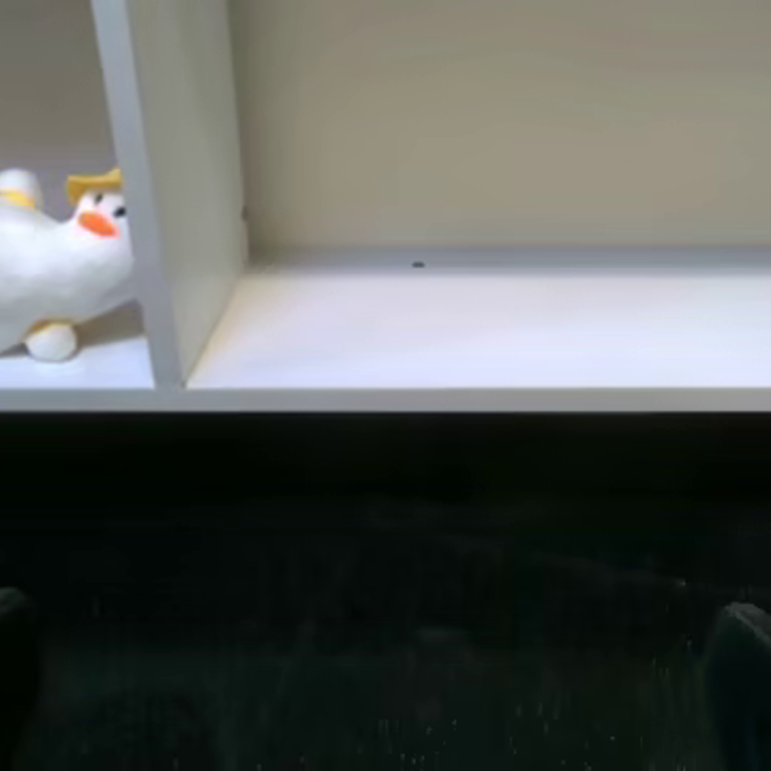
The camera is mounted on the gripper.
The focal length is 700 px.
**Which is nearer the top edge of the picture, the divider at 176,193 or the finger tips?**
the divider at 176,193

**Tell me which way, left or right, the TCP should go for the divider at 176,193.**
left

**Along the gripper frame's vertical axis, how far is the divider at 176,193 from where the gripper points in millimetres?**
up: 5

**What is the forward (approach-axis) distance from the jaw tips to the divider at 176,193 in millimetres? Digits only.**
237

